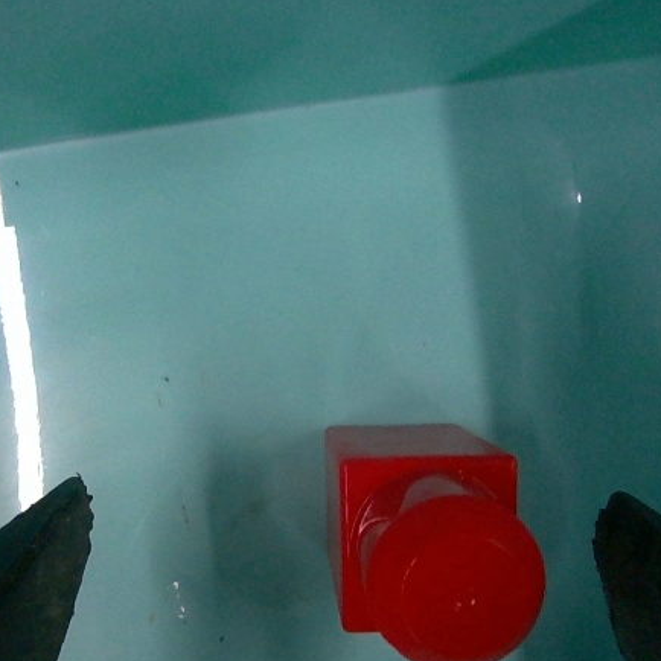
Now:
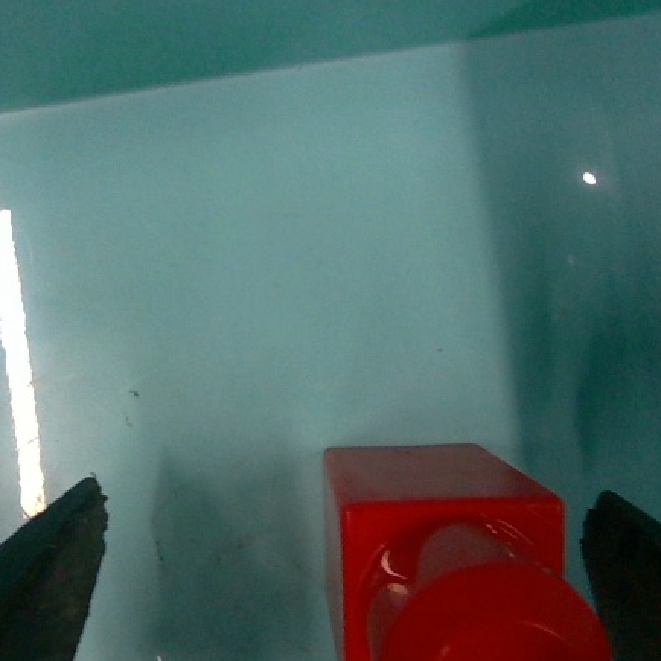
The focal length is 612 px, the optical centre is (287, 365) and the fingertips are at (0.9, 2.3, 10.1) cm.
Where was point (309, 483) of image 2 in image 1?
[314, 458]
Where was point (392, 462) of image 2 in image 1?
[381, 433]
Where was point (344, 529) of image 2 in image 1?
[341, 480]
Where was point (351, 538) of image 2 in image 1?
[347, 487]
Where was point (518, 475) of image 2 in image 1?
[483, 444]
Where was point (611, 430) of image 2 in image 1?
[571, 415]
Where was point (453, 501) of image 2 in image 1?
[428, 458]
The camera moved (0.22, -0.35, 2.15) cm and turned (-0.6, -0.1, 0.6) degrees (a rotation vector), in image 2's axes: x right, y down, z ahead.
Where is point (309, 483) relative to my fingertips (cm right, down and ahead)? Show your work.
Match in image 1: (314, 458)
Lens distortion: small
Without the rotation = (314, 458) rotated by (0.6, 0.1, -0.6) degrees = (316, 451)
Parallax in y = 451 - 483 = -32 px
Pixels from centre = 451 - 365 = 86 px
Depth = (focal length × move down - pixels from centre × move ahead) / parallax = (612 × (-0.35) - 86 × 2.15) / (-32) = (-214.2 - 184.9) / (-32) = -399.1 / (-32) = 12.5 cm
Right of the camera = (x - centre x) × depth / focal length = (309 - 287) × 12.5 / 612 = 0.4 cm
Down from the camera = (y - centre y) × depth / focal length = (483 - 365) × 12.5 / 612 = 2.4 cm
Offset = (right, down, depth) - fingertips = (0.4, 2.4, 12.5) - (0.9, 2.3, 10.1) = (-0.5, 0.1, 2.4) cm
Would closing now pinch that exact spot? no
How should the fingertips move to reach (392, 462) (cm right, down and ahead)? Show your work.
Match in image 1: (381, 433)
Lens distortion: small
Without the rotation = (381, 433) rotated by (0.6, 0.1, -0.6) degrees = (383, 426)
Parallax in y = 426 - 462 = -36 px
Pixels from centre = 426 - 365 = 61 px
Depth = (focal length × move down - pixels from centre × move ahead) / parallax = (612 × (-0.35) - 61 × 2.15) / (-36) = (-214.2 - 131.15) / (-36) = -345.35 / (-36) = 9.6 cm
Right of the camera = (x - centre x) × depth / focal length = (392 - 287) × 9.6 / 612 = 1.6 cm
Down from the camera = (y - centre y) × depth / focal length = (462 - 365) × 9.6 / 612 = 1.5 cm
Offset = (right, down, depth) - fingertips = (1.6, 1.5, 9.6) - (0.9, 2.3, 10.1) = (0.7, -0.8, -0.5) cm
Would closing now pinch that exact spot? yes
